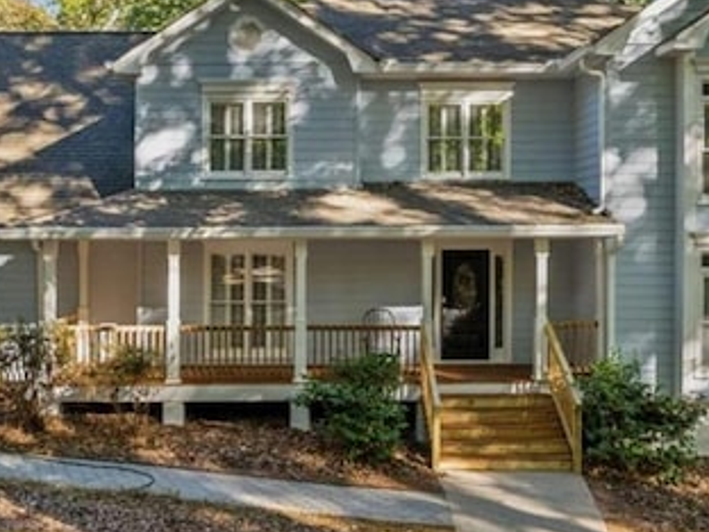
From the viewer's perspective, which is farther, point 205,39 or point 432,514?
point 205,39

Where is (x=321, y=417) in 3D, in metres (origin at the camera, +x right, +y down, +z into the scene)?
(-0.54, 2.33, 12.16)

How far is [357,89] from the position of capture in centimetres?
1309

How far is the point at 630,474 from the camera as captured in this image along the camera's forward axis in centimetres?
1104

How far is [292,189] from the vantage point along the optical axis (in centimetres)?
1302

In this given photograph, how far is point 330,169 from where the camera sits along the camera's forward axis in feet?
43.0

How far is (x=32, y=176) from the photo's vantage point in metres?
14.0

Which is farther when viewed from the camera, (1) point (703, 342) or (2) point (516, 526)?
(1) point (703, 342)

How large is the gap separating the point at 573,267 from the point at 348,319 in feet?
13.5

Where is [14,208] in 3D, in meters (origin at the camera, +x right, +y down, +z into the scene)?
(-6.18, -1.06, 13.40)

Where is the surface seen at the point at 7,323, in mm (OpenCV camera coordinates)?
(-6364, 1042, 13729)

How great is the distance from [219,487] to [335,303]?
185 inches

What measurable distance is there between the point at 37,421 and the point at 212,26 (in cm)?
697

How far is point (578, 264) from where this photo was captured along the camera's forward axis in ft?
44.6

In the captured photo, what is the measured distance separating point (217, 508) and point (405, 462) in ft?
10.5

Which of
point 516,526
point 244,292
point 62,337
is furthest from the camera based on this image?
point 244,292

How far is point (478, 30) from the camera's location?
563 inches

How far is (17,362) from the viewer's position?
11.2 meters

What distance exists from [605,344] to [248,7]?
8103 millimetres

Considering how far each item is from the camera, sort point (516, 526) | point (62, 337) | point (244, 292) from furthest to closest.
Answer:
1. point (244, 292)
2. point (62, 337)
3. point (516, 526)

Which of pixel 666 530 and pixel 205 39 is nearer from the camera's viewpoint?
pixel 666 530

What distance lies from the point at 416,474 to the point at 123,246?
6.52 m

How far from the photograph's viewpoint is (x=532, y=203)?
12629 mm
